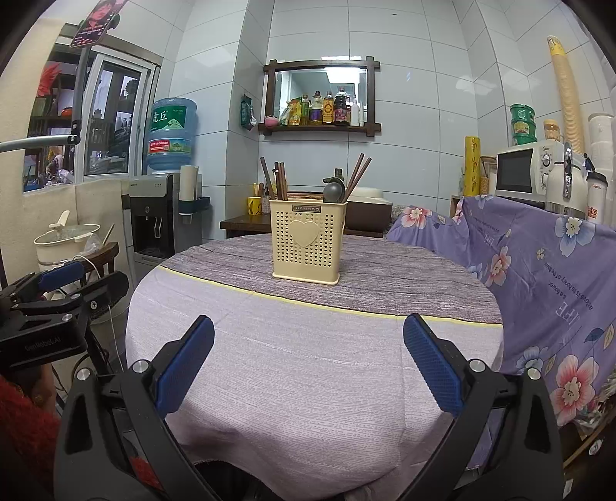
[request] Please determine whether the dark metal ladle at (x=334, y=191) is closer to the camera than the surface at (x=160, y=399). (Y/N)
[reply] N
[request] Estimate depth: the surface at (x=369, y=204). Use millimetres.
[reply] 940
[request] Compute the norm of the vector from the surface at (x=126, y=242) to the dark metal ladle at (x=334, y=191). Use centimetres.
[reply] 118.0
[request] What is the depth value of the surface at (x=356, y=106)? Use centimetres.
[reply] 120.7
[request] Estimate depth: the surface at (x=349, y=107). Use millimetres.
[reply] 1204
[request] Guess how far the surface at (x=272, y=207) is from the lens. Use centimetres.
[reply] 43.6
